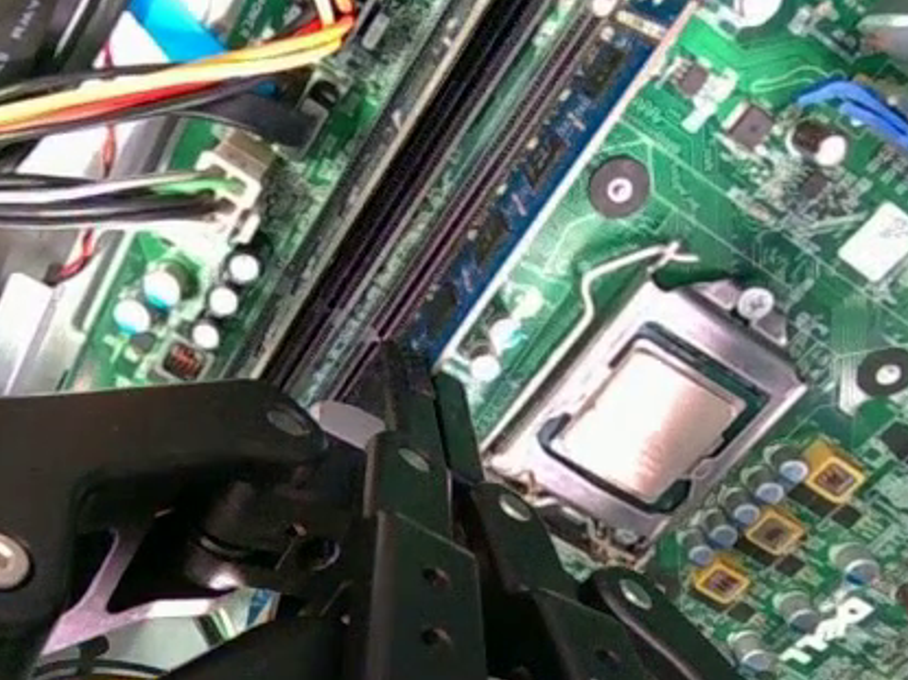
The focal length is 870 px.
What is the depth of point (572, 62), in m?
0.158
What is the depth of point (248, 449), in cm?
10.9
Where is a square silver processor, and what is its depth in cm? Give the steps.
Location: (659, 416)
Endpoints: (600, 480), (697, 373)
Size in the image = √((697 − 600)² + (480 − 373)²) = 144 px
Real size ≈ 3.2 cm
Distance = focal length × real size ÷ size in the image = 870 × 3.2 ÷ 144 = 19.3 cm
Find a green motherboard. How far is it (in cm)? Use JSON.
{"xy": [762, 333], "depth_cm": 18.4}
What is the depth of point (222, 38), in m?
0.165
